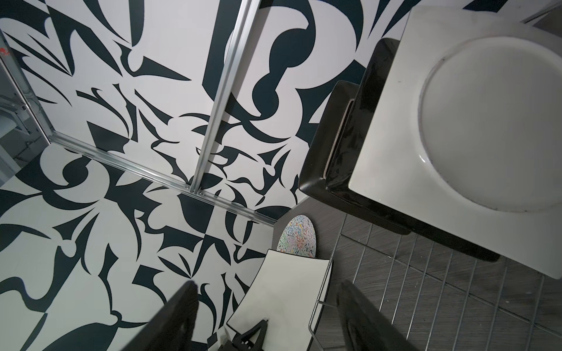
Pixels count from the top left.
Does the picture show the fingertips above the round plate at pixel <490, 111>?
no
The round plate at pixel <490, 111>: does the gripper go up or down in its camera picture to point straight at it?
up
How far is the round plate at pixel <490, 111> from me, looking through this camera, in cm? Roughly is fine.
18
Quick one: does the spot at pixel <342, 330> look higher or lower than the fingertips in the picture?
lower
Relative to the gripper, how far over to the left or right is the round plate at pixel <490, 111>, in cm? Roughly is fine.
21 to the right
